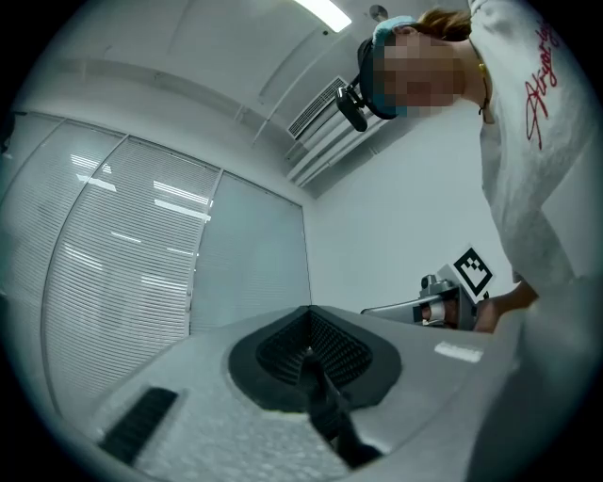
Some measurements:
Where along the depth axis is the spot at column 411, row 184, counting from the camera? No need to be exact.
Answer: approximately 113 centimeters
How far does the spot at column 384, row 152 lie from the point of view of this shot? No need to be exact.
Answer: approximately 141 centimeters
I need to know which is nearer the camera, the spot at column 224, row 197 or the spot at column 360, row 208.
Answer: the spot at column 224, row 197
